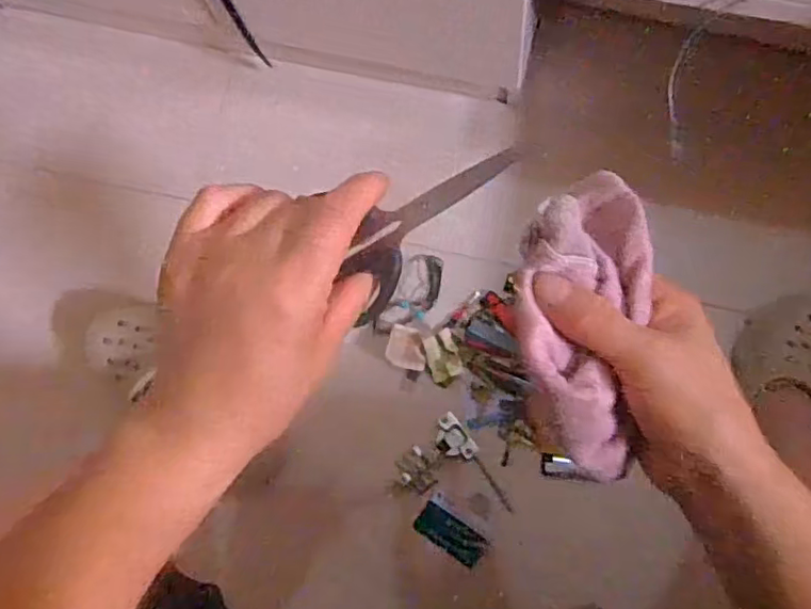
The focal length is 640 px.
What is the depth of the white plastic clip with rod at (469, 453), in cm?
76.4
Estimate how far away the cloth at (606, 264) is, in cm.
28.3
